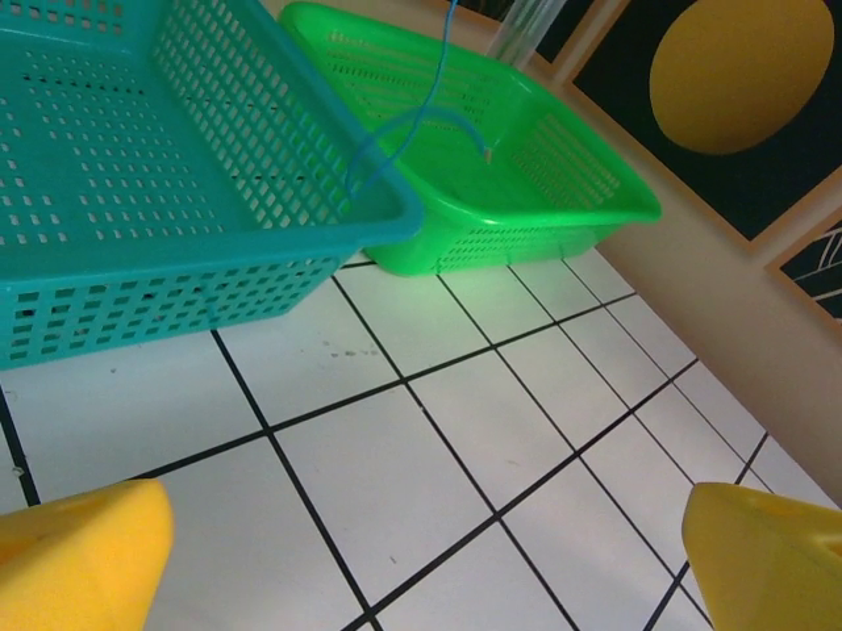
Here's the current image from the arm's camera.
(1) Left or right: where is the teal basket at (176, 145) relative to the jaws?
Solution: Left
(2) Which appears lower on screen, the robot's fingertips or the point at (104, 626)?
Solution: The point at (104, 626)
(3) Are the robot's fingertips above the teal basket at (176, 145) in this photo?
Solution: No
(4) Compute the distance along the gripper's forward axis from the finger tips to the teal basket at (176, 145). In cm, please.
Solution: About 32 cm
